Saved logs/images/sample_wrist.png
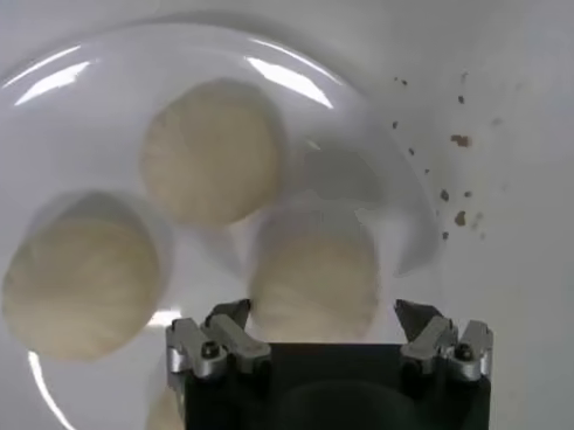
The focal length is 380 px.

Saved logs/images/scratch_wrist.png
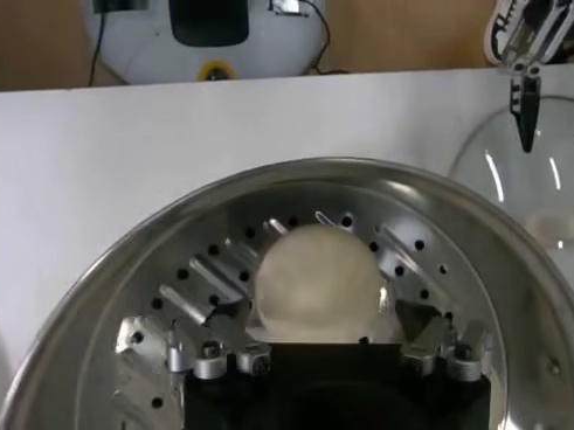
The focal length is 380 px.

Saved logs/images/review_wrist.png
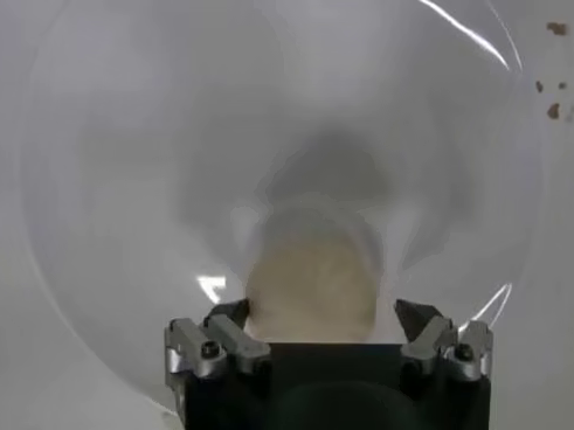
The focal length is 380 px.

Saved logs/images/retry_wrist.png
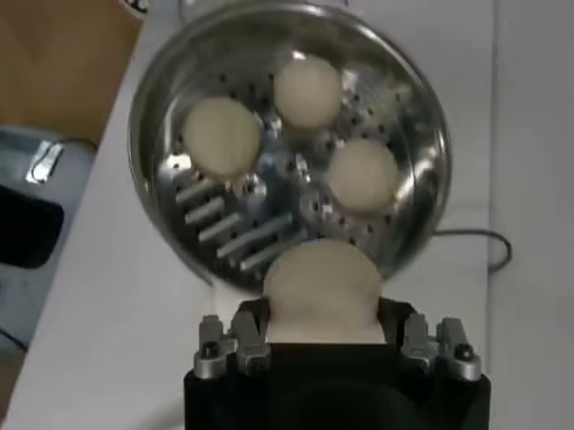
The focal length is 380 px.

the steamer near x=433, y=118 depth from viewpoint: 36.7 cm
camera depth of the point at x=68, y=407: 45.5 cm
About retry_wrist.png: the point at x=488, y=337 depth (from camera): 53.1 cm
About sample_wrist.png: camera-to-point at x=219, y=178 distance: 23.3 cm
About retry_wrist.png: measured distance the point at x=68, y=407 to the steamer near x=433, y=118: 51.7 cm
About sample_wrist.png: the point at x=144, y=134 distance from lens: 23.5 cm
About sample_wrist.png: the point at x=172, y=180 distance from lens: 23.2 cm
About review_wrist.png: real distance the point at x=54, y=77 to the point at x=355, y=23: 19.1 cm
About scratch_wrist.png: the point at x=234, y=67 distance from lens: 88.9 cm
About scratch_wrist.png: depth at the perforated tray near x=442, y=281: 26.0 cm
